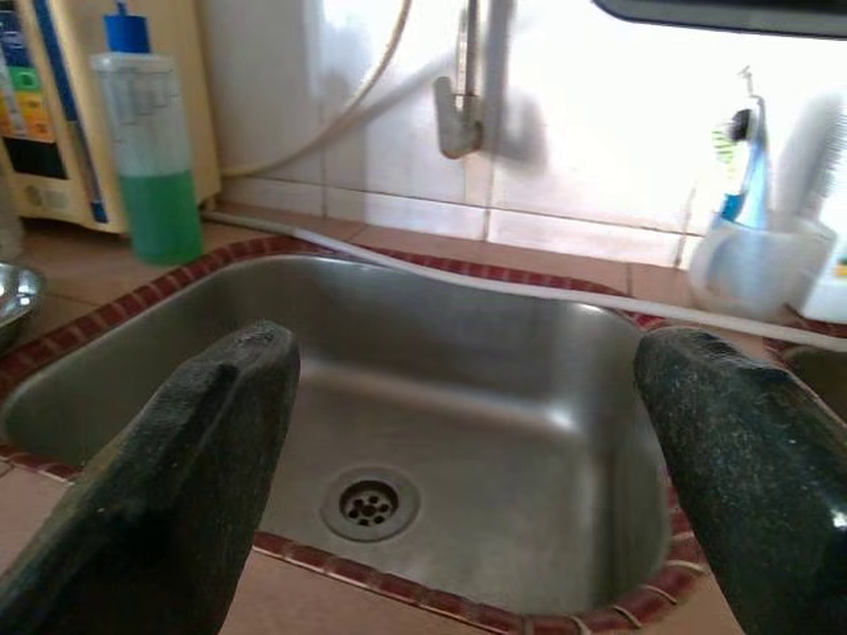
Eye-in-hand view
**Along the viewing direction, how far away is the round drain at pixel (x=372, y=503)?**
0.45 metres

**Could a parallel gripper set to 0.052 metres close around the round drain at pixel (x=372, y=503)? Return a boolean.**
false

